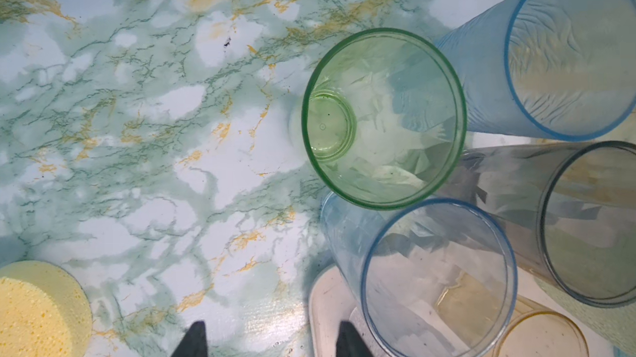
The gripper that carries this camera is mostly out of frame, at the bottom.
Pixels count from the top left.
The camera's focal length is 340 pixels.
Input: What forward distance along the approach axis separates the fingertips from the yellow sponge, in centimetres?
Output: 10.8 cm
